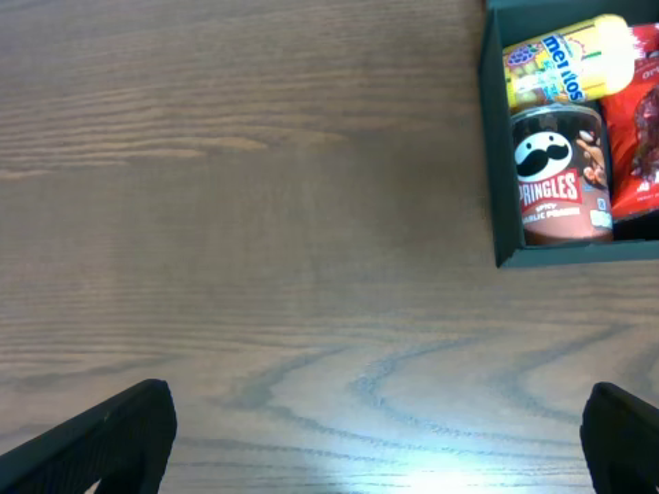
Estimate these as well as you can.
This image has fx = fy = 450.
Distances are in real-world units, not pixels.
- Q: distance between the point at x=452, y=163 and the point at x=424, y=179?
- approximately 2.7cm
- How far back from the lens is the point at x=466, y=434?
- approximately 33.2cm
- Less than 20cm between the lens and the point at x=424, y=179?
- no
